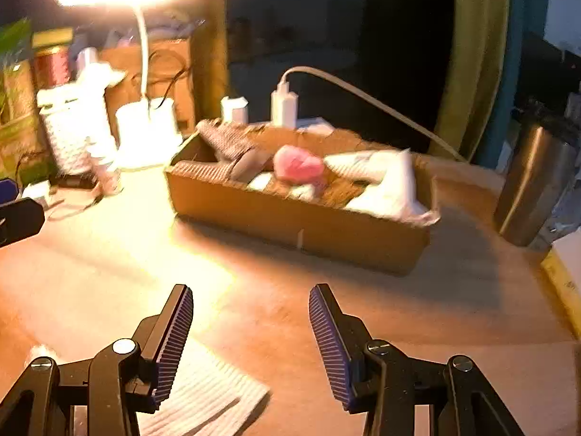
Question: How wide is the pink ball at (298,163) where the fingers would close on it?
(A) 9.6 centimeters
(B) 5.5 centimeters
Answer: (B) 5.5 centimeters

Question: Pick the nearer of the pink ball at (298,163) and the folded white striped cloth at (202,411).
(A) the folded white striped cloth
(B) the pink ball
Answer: (A) the folded white striped cloth

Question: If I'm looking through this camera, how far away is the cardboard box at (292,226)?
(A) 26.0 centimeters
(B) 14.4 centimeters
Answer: (A) 26.0 centimeters

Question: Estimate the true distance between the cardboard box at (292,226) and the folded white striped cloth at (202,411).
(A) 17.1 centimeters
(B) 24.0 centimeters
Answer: (A) 17.1 centimeters

